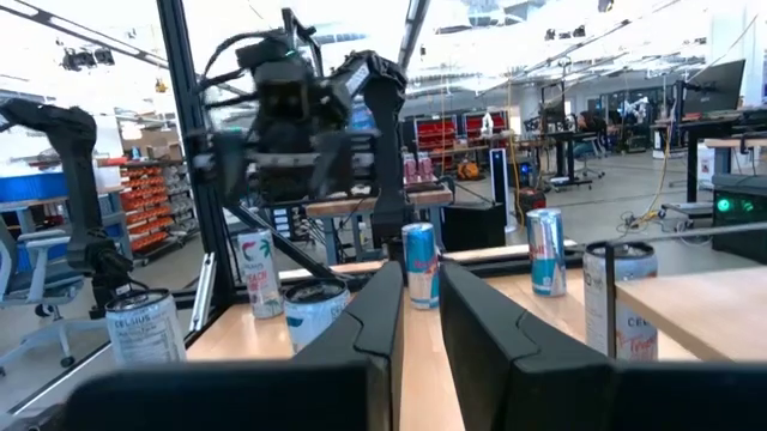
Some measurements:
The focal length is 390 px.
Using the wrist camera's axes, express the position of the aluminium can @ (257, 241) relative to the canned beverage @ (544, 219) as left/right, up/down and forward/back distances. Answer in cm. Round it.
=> Left: 46 centimetres / down: 4 centimetres / forward: 5 centimetres
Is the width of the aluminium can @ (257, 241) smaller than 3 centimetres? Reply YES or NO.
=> NO
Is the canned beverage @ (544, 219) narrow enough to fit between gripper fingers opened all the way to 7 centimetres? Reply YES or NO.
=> YES
